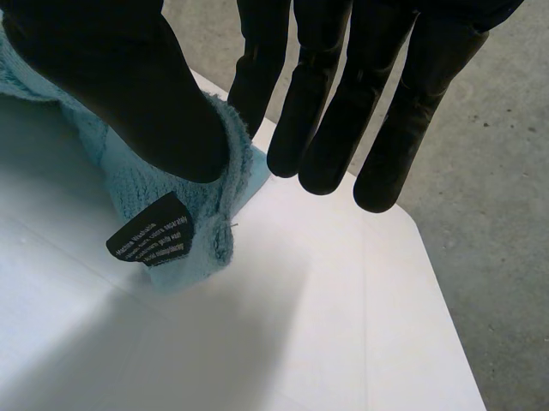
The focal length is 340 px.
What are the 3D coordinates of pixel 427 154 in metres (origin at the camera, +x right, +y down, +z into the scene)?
(0.297, -0.092, 0.641)

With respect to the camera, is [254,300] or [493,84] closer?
[254,300]

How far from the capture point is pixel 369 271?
0.367m

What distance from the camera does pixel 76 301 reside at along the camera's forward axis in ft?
0.544

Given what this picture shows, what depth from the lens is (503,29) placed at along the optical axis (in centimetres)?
53.9

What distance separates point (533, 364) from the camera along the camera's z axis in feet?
2.459

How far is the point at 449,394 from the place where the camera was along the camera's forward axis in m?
0.277

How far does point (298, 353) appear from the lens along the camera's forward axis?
218mm

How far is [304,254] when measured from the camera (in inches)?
12.71

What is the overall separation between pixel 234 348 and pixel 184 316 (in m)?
0.035

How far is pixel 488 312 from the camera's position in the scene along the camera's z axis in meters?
0.730

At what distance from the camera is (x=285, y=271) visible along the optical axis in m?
0.282

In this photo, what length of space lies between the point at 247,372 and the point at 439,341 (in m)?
0.237

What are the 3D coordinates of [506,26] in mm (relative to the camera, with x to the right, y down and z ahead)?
(377, -283, 537)

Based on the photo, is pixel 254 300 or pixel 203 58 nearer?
pixel 254 300

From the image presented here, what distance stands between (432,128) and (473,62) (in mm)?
123

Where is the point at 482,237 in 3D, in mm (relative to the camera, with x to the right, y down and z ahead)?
(424, 70, 673)

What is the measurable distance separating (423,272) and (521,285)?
1.283ft

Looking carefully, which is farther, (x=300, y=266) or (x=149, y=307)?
(x=300, y=266)

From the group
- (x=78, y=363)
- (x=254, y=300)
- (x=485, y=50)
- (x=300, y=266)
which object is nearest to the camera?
(x=78, y=363)

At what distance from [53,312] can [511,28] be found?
2.296ft

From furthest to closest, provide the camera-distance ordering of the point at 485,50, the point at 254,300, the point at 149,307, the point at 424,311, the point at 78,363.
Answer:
the point at 485,50 → the point at 424,311 → the point at 254,300 → the point at 149,307 → the point at 78,363

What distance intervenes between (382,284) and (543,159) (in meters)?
0.464
